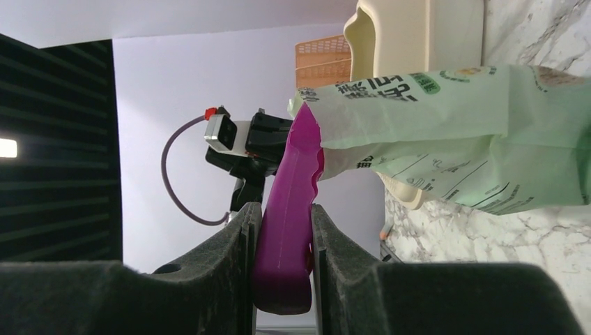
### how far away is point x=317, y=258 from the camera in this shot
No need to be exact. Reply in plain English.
Around 4 inches.

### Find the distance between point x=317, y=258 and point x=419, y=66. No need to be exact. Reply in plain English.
I get 15 inches.

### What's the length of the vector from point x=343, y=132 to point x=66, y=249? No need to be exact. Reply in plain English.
About 111 inches apart.

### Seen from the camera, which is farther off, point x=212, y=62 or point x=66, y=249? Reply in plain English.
Point x=66, y=249, it's more distant.

